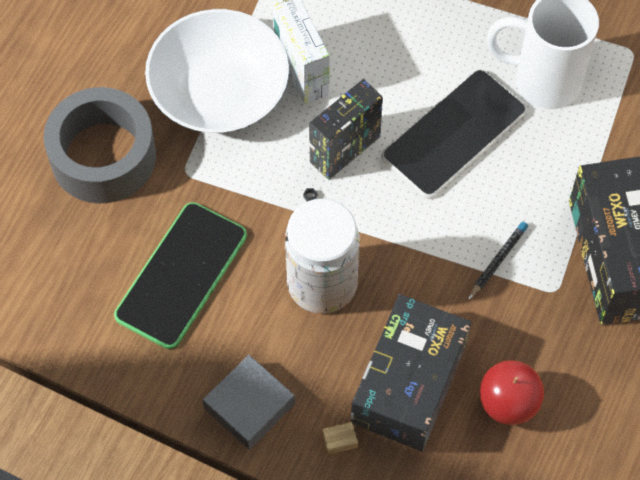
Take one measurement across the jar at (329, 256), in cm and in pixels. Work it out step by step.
Physical span ≈ 6.6 cm
Opposite edges: (286, 256), (358, 256)
Span in pixels = 358 - 286 = 72 px
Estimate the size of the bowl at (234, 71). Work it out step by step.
Physical span ≈ 14.4 cm
Opposite edges: (146, 71), (287, 71)
Span in pixels = 287 - 146 = 141 px
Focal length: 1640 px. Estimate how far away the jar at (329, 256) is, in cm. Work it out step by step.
Distance from the camera = focal length · physical span / span in pixels = 1640 · 6.6 / 72 = 150.3 cm
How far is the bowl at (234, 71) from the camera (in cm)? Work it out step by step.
Distance from the camera = focal length · physical span / span in pixels = 1640 · 14.4 / 141 = 167.5 cm
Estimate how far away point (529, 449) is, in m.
1.540
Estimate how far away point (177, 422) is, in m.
1.551
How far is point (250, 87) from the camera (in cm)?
170.3
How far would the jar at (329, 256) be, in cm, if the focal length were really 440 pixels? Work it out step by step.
Distance from the camera = focal length · physical span / span in pixels = 440 · 6.6 / 72 = 40.3 cm
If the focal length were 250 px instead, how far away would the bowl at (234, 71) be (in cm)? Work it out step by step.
Distance from the camera = focal length · physical span / span in pixels = 250 · 14.4 / 141 = 25.5 cm
